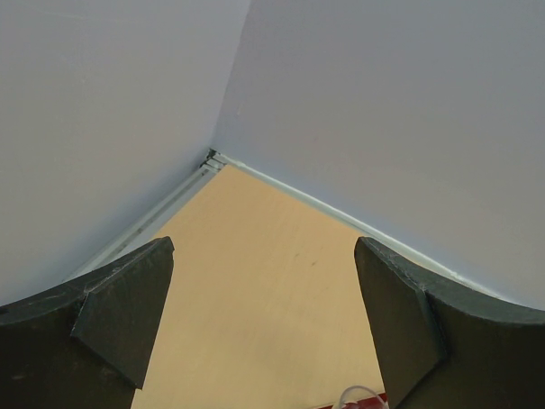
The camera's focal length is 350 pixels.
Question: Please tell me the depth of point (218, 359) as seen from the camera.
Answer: Maybe 43.6 cm.

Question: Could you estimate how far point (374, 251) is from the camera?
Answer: Looks like 12.8 cm.

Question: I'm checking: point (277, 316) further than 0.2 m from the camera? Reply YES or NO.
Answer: YES.

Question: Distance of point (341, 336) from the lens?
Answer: I'd estimate 52.4 cm.

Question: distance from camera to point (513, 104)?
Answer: It's about 56.4 cm away.

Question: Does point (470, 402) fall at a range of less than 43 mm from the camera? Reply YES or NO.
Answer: NO.

